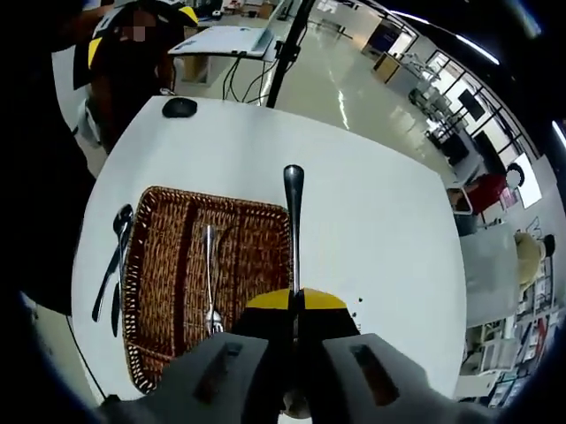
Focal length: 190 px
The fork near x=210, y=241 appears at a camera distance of 28.0 centimeters.
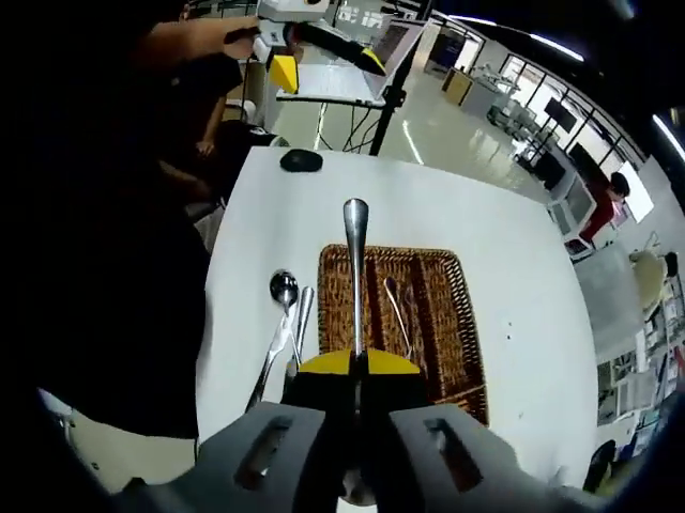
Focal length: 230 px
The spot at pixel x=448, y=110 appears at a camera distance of 347.3 centimeters.
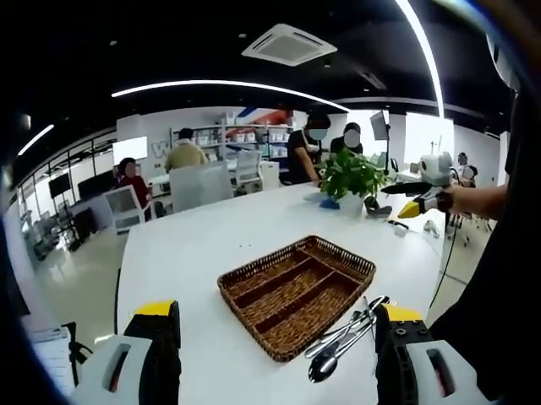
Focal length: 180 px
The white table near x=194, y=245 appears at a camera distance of 63.9 centimeters.
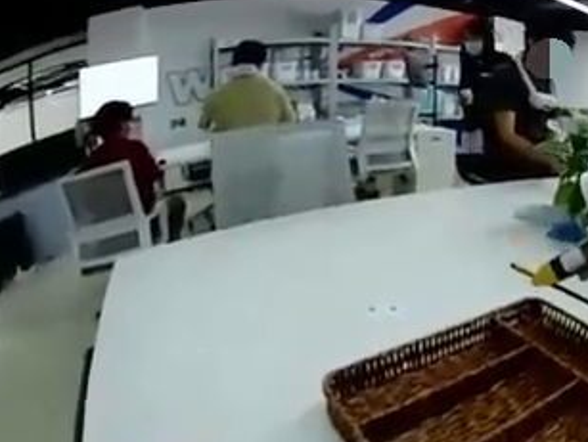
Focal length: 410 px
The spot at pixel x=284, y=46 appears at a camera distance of 453.3 centimeters.
